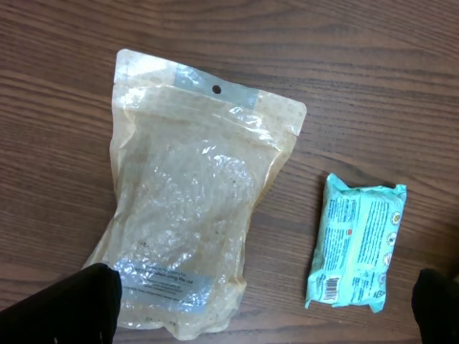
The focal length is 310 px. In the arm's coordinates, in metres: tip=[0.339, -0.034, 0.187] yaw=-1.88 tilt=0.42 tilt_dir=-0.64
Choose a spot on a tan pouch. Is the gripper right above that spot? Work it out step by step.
Tan pouch: at (207, 130)
Where the gripper would land: (233, 203)
Offset right in the image ≈ -0.021 m
Offset up in the image ≈ 0.059 m
Image right, in the arm's axes = (cos(yaw), sin(yaw)) = (cos(-1.88), sin(-1.88)) = (-0.304, -0.953)
Image up, in the arm's axes = (-sin(yaw), cos(yaw)) = (0.953, -0.304)
Move = offset right · image right + offset up · image up = -0.021 · (-0.304, -0.953) + 0.059 · (0.953, -0.304) = (0.063, 0.002) m
New position = tip + move = (0.339, -0.034) + (0.063, 0.002) = (0.402, -0.032) m
Distance to move = √(0.063² + 0.002²) = 0.063 m
Lined up (within 0.02 m)? 0.063 ≥ 0.02, so no
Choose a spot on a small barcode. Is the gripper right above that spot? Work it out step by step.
Small barcode: at (331, 294)
Where the gripper would land: (233, 203)
Offset right in the image ≈ 0.092 m
Offset up in the image ≈ -0.090 m
Image right, in the arm's axes = (cos(yaw), sin(yaw)) = (cos(-1.88), sin(-1.88)) = (-0.304, -0.953)
Image up, in the arm's axes = (-sin(yaw), cos(yaw)) = (0.953, -0.304)
Move = offset right · image right + offset up · image up = 0.092 · (-0.304, -0.953) + (-0.090) · (0.953, -0.304) = (-0.114, -0.060) m
New position = tip + move = (0.339, -0.034) + (-0.114, -0.060) = (0.225, -0.094) m
Distance to move = √((-0.114)² + (-0.060)²) = 0.129 m
Lined up (within 0.02 m)? 0.129 ≥ 0.02, so no
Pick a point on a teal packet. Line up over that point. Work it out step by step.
Teal packet: at (362, 209)
Where the gripper would land: (233, 203)
Offset right in the image ≈ 0.114 m
Offset up in the image ≈ -0.009 m
Image right, in the arm's axes = (cos(yaw), sin(yaw)) = (cos(-1.88), sin(-1.88)) = (-0.304, -0.953)
Image up, in the arm's axes = (-sin(yaw), cos(yaw)) = (0.953, -0.304)
Move = offset right · image right + offset up · image up = 0.114 · (-0.304, -0.953) + (-0.009) · (0.953, -0.304) = (-0.043, -0.106) m
New position = tip + move = (0.339, -0.034) + (-0.043, -0.106) = (0.296, -0.140) m
Distance to move = √((-0.043)² + (-0.106)²) = 0.114 m
Lined up before moving (within 0.02 m)? 0.114 ≥ 0.02, so no
